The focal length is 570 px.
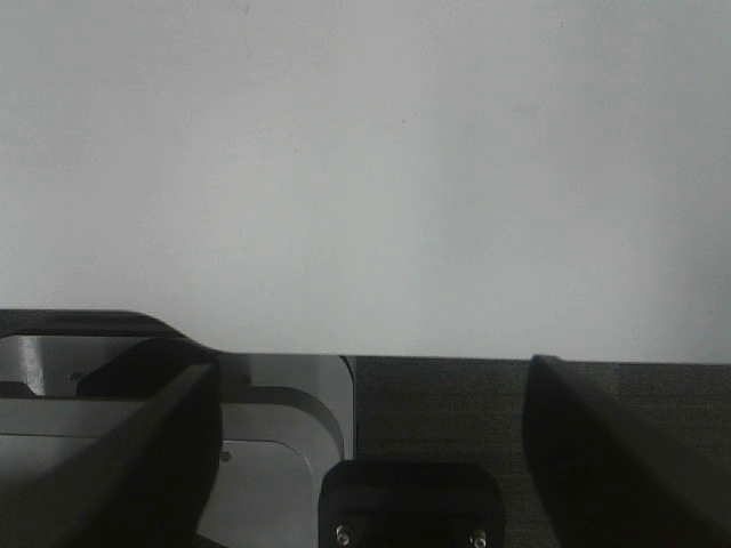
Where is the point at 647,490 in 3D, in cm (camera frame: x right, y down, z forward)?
(3.7, 3.1, 7.5)

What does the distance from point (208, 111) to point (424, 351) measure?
16.9 cm

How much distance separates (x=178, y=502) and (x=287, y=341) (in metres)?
0.21

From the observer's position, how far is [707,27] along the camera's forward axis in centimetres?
27.8

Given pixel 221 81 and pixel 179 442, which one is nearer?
pixel 179 442

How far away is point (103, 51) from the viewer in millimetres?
292

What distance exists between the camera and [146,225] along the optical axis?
311 mm

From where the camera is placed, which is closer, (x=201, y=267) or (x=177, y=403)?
(x=177, y=403)

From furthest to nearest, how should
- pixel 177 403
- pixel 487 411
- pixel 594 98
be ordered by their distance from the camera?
1. pixel 487 411
2. pixel 594 98
3. pixel 177 403

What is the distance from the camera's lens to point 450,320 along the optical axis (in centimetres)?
30.6

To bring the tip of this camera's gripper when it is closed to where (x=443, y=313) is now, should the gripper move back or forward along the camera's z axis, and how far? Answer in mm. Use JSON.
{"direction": "forward", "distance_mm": 185}

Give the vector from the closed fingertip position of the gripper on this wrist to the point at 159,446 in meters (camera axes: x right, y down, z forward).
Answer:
(-0.034, 0.000, -0.027)

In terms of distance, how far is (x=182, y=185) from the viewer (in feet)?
0.99

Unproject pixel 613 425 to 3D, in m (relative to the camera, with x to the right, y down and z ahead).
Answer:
(0.039, 0.027, 0.092)

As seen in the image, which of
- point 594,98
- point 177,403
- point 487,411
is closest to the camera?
point 177,403

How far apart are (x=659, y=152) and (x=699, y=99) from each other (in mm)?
30

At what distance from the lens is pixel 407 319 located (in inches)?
12.08

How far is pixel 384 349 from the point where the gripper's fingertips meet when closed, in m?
0.19

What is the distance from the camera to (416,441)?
128.7 cm

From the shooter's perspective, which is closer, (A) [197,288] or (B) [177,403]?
(B) [177,403]

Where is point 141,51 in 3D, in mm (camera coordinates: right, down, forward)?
(-113, -102, 291)

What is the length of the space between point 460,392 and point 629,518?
1.22 metres

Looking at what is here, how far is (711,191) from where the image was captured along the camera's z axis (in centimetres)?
29.0

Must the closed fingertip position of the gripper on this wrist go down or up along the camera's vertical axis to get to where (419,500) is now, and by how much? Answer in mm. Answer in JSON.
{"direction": "down", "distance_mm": 95}

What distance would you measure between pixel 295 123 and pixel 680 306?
0.22 meters

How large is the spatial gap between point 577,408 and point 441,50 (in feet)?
0.74

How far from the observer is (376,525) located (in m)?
0.30
